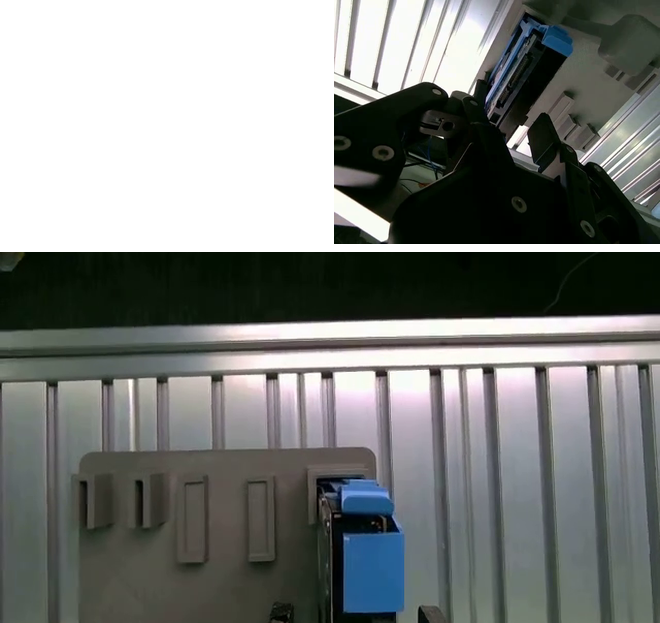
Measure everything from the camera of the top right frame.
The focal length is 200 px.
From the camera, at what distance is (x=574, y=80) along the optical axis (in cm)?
27.2

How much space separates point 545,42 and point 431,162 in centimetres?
118.1

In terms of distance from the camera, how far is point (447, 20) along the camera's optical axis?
0.248 m

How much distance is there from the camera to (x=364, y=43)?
267 millimetres

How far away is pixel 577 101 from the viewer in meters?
0.288

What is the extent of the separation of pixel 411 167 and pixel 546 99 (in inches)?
48.95

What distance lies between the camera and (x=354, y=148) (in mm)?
61

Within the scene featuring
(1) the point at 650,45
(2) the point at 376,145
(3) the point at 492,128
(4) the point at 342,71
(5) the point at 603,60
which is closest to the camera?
(2) the point at 376,145

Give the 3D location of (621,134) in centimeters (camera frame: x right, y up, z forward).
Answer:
(20.3, -2.2, 32.4)

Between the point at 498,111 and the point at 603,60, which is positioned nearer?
the point at 498,111

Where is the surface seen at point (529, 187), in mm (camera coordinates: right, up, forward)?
(13, -26, 77)

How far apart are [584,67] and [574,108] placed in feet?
0.200

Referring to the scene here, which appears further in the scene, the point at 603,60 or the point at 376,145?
the point at 603,60

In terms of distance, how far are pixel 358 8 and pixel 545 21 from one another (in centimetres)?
22.6

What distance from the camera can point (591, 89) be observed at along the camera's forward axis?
0.911ft

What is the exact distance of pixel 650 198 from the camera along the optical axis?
390 mm

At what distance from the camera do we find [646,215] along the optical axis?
420 mm

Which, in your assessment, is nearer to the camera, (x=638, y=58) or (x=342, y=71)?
(x=638, y=58)

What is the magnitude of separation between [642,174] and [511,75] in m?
0.374

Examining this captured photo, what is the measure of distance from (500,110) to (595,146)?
0.873ft

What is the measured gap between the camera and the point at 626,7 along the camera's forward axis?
228mm

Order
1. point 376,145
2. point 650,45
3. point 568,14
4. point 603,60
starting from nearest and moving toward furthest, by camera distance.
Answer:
point 376,145 → point 650,45 → point 568,14 → point 603,60

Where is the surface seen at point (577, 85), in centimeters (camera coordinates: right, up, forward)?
(11.1, 4.9, 27.5)
